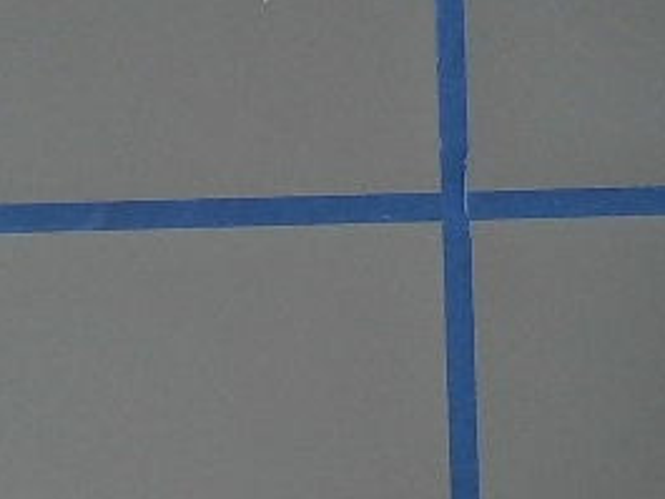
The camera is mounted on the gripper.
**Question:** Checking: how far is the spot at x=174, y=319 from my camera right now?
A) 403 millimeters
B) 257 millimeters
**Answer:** A) 403 millimeters

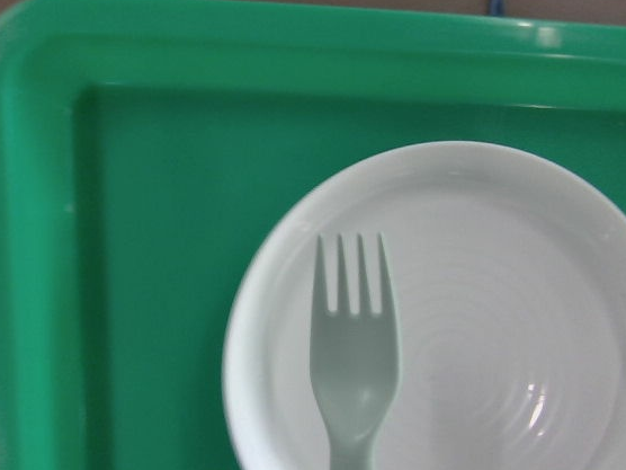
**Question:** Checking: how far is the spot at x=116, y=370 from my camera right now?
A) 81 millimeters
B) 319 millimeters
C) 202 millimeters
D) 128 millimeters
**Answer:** C) 202 millimeters

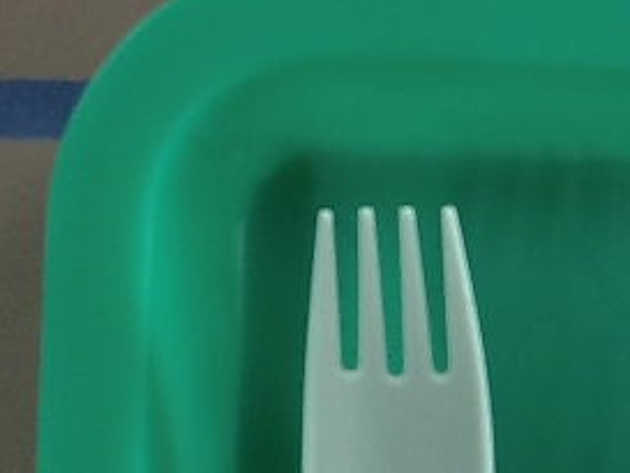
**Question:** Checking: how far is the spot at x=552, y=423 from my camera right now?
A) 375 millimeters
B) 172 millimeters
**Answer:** B) 172 millimeters

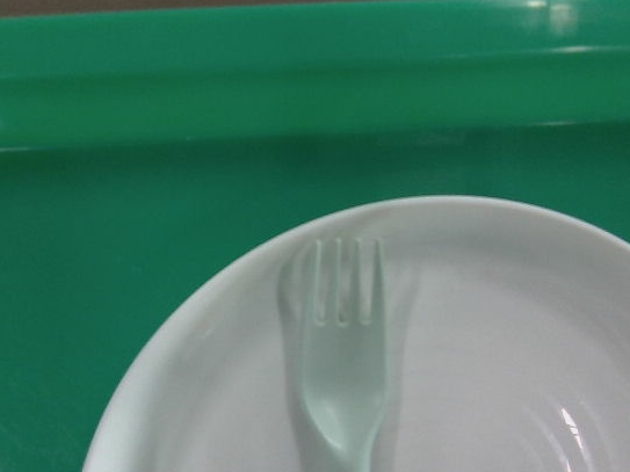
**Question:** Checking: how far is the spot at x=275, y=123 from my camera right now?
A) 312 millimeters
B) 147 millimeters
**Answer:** B) 147 millimeters

